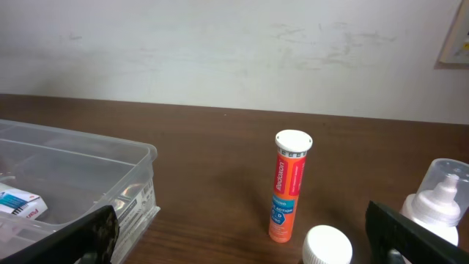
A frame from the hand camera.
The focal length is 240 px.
Does the end effector need a leftward or rightward shift to align with the white cap near [326, 246]?
=> Confirmed: right.
How far away along the pointing direction is the white bottle near [435, 206] from the gripper fingertips?
=> 7 centimetres forward.
Give the horizontal offset in the image from the fingertips to the container near [294, 141].
=> That's 6 centimetres to the right.
